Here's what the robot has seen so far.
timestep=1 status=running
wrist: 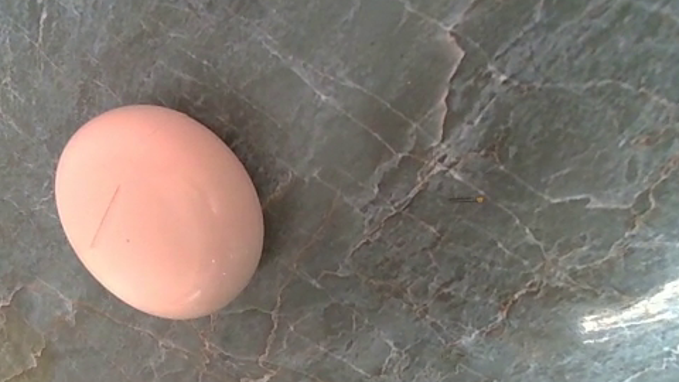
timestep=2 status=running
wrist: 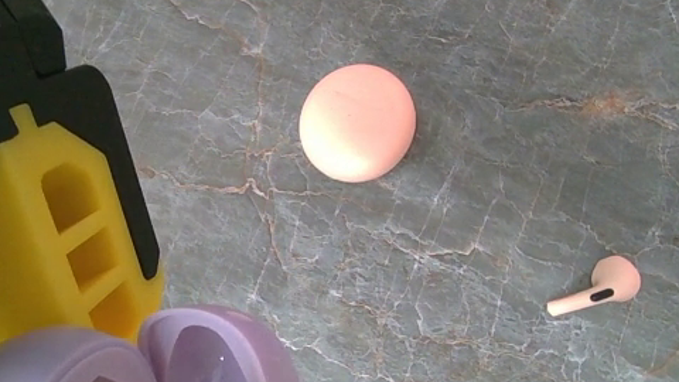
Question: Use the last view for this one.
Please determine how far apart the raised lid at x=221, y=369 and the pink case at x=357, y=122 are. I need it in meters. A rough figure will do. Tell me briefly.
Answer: Just about 0.17 m.

